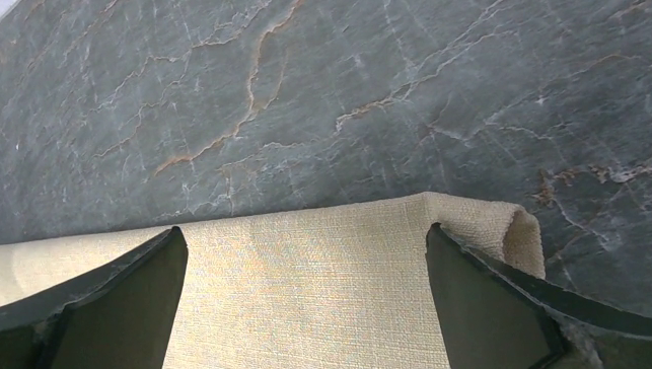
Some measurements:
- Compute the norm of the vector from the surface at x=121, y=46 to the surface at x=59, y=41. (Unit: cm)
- 8.7 centimeters
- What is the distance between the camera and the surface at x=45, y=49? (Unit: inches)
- Close to 13.2 inches.
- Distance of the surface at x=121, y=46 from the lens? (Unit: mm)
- I'd say 275 millimeters.
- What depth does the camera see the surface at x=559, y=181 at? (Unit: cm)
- The camera is 13.6 centimeters from the surface at x=559, y=181.
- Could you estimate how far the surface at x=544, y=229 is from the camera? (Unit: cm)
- Roughly 13.8 centimeters from the viewpoint.
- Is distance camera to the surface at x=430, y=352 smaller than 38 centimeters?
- yes
